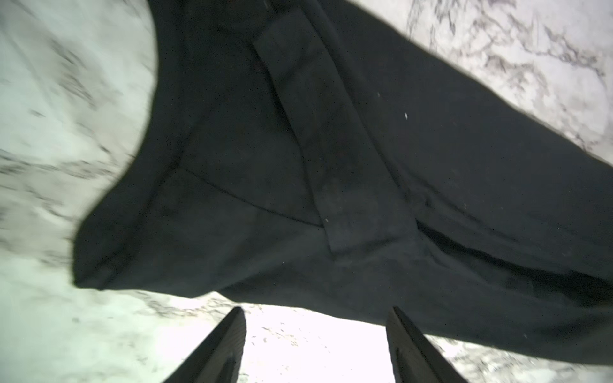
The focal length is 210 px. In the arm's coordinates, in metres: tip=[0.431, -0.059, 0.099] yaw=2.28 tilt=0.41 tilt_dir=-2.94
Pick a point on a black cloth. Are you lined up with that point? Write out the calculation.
Black cloth: pixel (335, 181)
Spot straight below the gripper: (292, 250)
Gap right in the picture ≈ 0.031 m
Gap up in the picture ≈ 0.052 m
Picture right, in the arm's axes = (cos(yaw), sin(yaw)) = (cos(2.28), sin(2.28)) = (-0.651, 0.759)
Picture up, in the arm's axes = (-sin(yaw), cos(yaw)) = (-0.759, -0.651)
Move = gap right × picture right + gap up × picture up = 0.031 × (-0.651, 0.759) + 0.052 × (-0.759, -0.651) = (-0.060, -0.010) m
Target = tip + move = (0.431, -0.059) + (-0.060, -0.010) = (0.371, -0.069) m
Length of the move = √((-0.060)² + (-0.010)²) = 0.061 m
Lined up (within 0.02 m)? 0.061 ≥ 0.02, so no
